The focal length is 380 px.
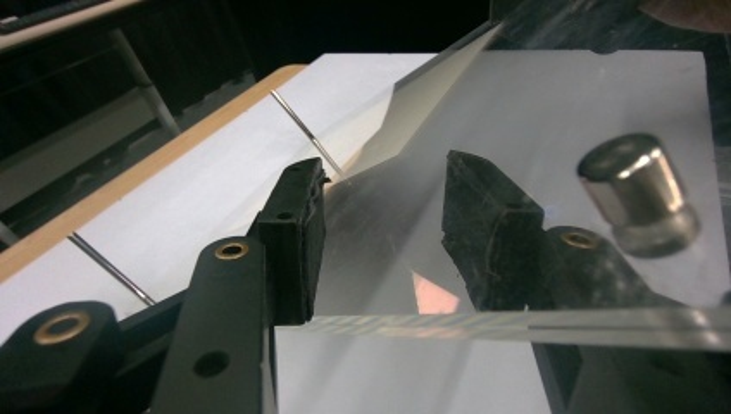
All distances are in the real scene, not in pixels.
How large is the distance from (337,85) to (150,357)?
0.508 metres

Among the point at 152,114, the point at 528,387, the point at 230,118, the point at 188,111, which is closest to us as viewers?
the point at 528,387

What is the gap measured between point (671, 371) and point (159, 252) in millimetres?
347

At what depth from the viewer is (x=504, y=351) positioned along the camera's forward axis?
20.0 cm

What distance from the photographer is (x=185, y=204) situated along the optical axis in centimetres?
37.0

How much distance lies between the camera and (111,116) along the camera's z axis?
1.603 m

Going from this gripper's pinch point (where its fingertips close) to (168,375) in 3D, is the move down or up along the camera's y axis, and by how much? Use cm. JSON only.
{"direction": "down", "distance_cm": 2.6}

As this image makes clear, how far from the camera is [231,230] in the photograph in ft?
1.062

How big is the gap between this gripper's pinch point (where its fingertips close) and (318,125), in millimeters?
355

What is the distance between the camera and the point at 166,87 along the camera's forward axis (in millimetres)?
2108

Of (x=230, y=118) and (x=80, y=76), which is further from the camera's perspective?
(x=80, y=76)

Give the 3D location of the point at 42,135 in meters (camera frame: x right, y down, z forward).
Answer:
(-1.253, -0.279, 1.437)

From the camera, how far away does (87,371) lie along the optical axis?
51mm

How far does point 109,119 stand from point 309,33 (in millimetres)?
1008

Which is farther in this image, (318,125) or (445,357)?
(318,125)

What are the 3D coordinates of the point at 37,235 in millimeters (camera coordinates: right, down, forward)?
(-364, 31, 411)

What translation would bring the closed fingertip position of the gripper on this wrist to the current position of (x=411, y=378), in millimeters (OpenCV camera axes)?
(19, 96, 91)

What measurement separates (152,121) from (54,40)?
2.801 ft

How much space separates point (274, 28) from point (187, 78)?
3.902 ft

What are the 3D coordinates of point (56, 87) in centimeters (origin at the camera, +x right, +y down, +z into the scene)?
(-119.1, -46.2, 142.7)

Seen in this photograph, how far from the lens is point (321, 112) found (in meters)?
0.468

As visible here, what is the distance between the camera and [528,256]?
7.4 centimetres

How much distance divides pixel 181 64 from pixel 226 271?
8.221ft

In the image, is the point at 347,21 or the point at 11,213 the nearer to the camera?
the point at 347,21

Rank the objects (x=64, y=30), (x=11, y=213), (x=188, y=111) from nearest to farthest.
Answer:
(x=64, y=30), (x=11, y=213), (x=188, y=111)

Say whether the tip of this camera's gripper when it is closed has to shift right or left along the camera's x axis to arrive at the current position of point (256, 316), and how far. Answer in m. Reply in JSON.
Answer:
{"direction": "left", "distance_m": 0.022}

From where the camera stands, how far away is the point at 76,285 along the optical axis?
30.6 cm
